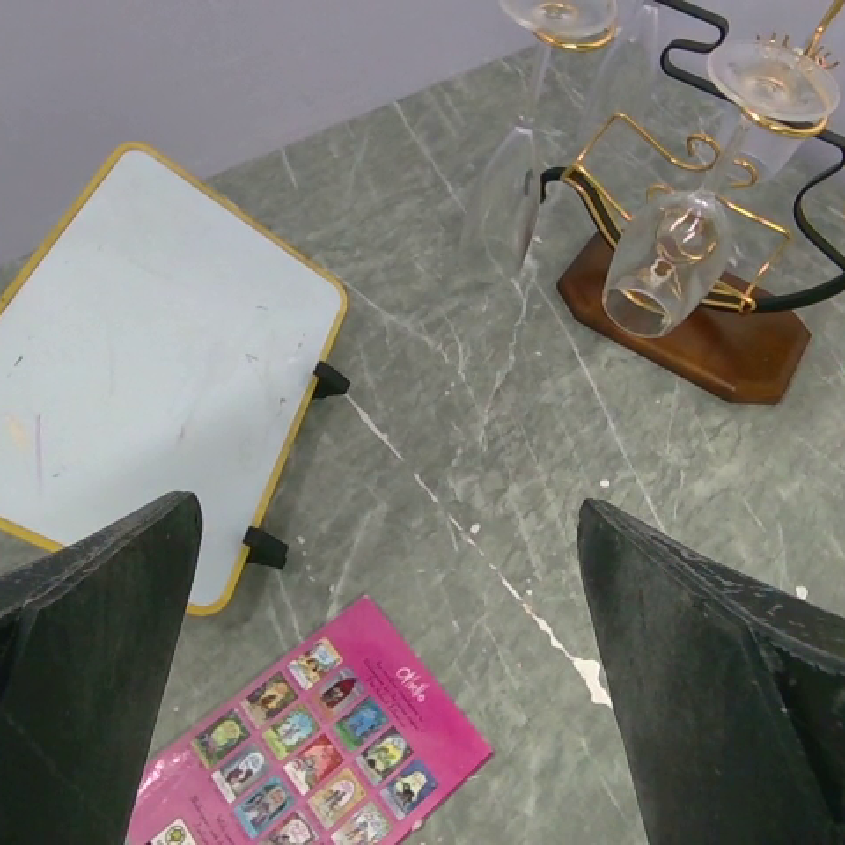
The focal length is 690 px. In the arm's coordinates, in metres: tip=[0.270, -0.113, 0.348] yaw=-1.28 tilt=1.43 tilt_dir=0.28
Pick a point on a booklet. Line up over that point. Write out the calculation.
Booklet: at (347, 743)
Spot straight below the gripper: (375, 740)
Error right in the image: about -0.018 m
Error up in the image: about -0.003 m
Image right, in the arm's axes = (cos(yaw), sin(yaw)) = (cos(-1.28), sin(-1.28)) = (0.287, -0.958)
Image up, in the arm's axes = (-sin(yaw), cos(yaw)) = (0.958, 0.287)
Move = error right * image right + error up * image up = -0.018 * (0.287, -0.958) + (-0.003) * (0.958, 0.287) = (-0.008, 0.016) m
New position = tip + move = (0.270, -0.113) + (-0.008, 0.016) = (0.262, -0.097) m
Length of the move = sqrt((-0.008)^2 + 0.016^2) = 0.018 m
Lined up to begin with (within 0.02 m)? 0.018 < 0.02, so yes
